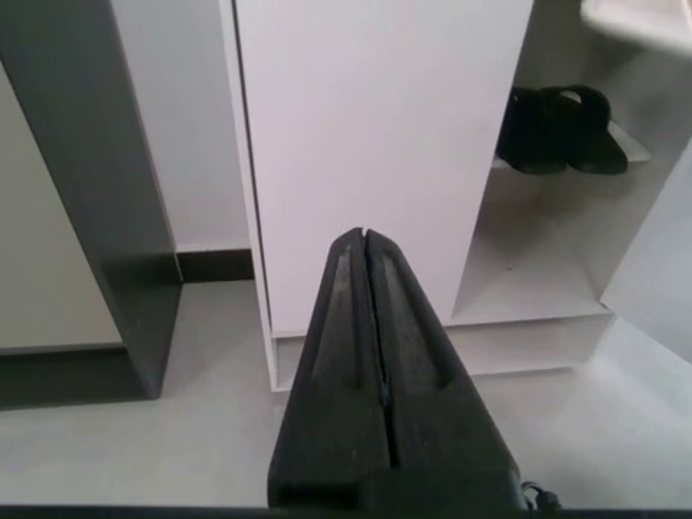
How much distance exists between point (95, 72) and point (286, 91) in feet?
0.924

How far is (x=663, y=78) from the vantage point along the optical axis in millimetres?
586

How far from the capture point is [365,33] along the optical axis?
1.349 feet

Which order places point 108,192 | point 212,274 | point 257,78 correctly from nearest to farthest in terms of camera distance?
point 257,78
point 108,192
point 212,274

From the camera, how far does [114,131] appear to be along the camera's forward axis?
60.5cm

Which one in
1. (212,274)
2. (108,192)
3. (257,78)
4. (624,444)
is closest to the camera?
(257,78)

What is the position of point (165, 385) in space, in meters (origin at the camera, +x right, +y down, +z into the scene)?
(-0.289, 0.201, 0.732)

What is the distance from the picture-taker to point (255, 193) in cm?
50.1

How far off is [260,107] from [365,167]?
4.90 inches

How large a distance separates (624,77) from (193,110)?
61.5 cm

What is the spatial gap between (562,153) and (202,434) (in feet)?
2.031

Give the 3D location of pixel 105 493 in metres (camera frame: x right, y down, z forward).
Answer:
(-0.320, 0.312, 0.602)

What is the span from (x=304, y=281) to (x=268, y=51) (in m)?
0.277

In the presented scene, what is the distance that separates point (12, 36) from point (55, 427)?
54.2 cm

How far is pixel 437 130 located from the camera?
18.82 inches

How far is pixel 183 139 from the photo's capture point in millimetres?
736

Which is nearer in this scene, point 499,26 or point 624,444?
point 499,26

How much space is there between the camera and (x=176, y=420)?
0.689 m

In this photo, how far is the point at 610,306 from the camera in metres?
0.691

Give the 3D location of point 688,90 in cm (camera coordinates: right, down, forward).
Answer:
(39.3, -19.5, 55.3)

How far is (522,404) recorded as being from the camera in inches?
29.44

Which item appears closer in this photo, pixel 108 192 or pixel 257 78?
pixel 257 78

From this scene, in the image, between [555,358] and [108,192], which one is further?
[555,358]
